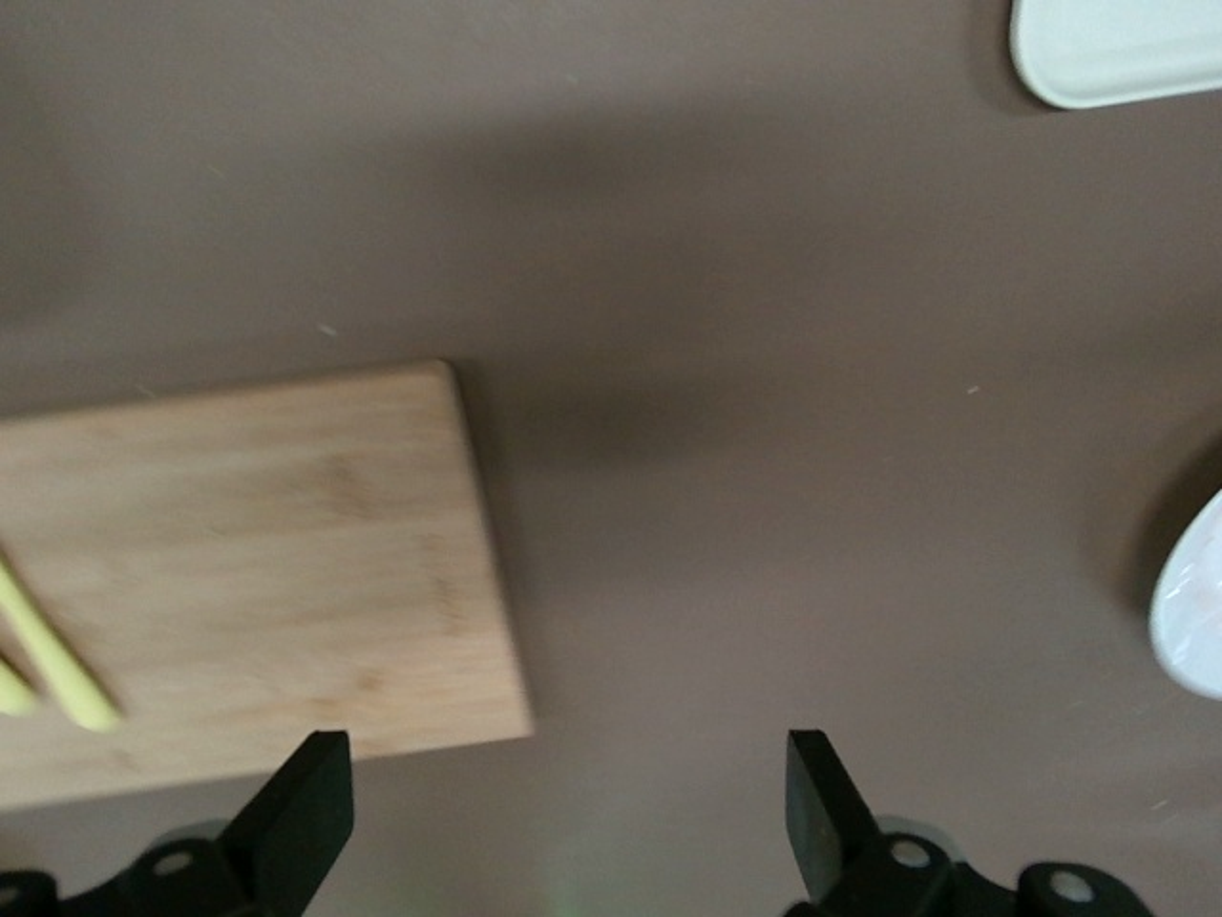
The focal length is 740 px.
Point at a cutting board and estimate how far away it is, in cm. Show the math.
Pixel: (260, 562)
Edges: (45, 609), (487, 548)
Size in pixels = sqrt((487 - 45)^2 + (609 - 548)^2) = 446 px
Real size ≈ 22.4 cm
Distance from the camera = focal length * real size / size in pixels = 740 * 22.4 / 446 = 37.2 cm
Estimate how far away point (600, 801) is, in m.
0.50
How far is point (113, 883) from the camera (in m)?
0.10
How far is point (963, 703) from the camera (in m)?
0.48
